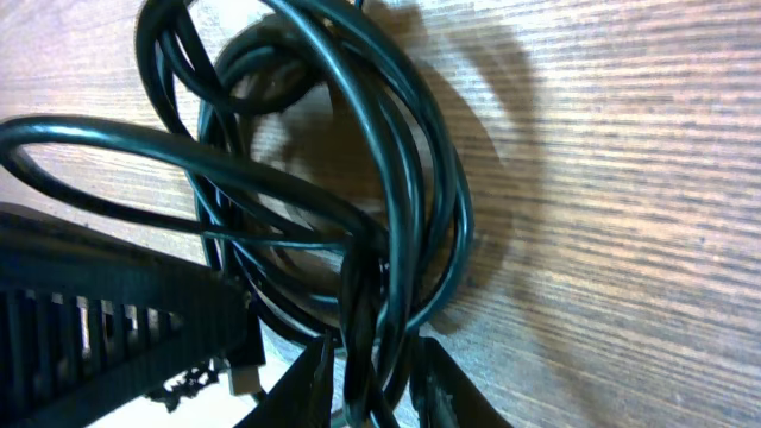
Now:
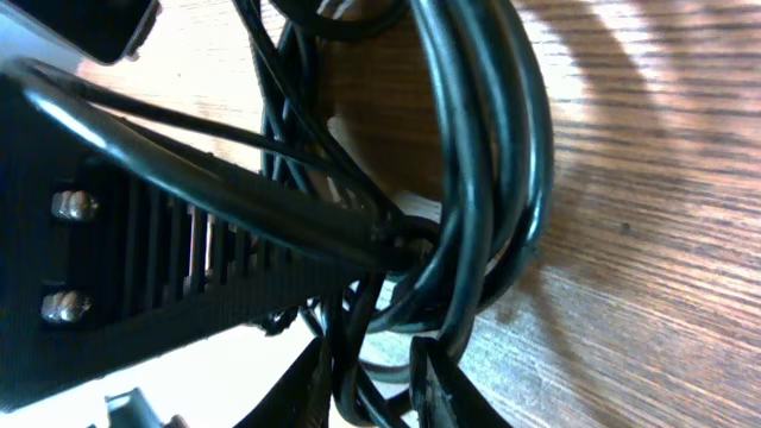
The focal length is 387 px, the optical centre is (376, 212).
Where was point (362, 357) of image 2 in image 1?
hidden
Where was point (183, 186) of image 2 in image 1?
moved
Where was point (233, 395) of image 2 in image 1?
out of view
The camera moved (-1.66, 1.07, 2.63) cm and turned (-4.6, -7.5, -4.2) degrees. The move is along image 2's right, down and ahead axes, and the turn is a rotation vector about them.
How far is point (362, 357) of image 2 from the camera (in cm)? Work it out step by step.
Same point in image 1: hidden, so can't triangulate
Estimated depth ≈ 17.5 cm
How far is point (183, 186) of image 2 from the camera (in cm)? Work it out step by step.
Same point in image 1: it moved, so can't triangulate
Estimated depth ≈ 7.4 cm
